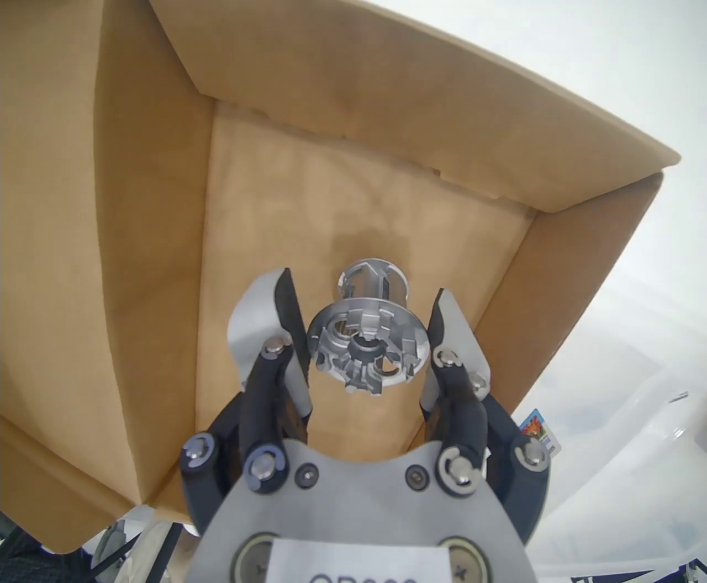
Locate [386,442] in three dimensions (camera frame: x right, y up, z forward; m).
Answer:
(0.039, -0.145, 0.254)

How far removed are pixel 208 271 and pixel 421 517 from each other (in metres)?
0.193

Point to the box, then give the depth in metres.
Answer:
[156, 221], 0.138 metres

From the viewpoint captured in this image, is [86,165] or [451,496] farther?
[86,165]

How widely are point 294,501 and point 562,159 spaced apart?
165 millimetres

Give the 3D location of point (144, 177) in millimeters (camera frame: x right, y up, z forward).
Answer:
(-99, 57, 124)

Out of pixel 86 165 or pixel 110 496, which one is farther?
pixel 110 496

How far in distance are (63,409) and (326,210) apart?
23.7 centimetres

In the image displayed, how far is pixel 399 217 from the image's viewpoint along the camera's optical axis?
0.170m

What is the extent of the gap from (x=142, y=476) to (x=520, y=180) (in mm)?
332

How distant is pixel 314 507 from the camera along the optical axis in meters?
0.056

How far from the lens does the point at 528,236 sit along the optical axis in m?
0.179

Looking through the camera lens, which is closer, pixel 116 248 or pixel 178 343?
pixel 116 248

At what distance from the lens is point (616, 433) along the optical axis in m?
0.251

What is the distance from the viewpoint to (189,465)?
7.2 cm

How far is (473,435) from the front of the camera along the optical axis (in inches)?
2.67

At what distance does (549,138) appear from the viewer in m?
0.106

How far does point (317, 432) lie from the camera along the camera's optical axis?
0.833 ft
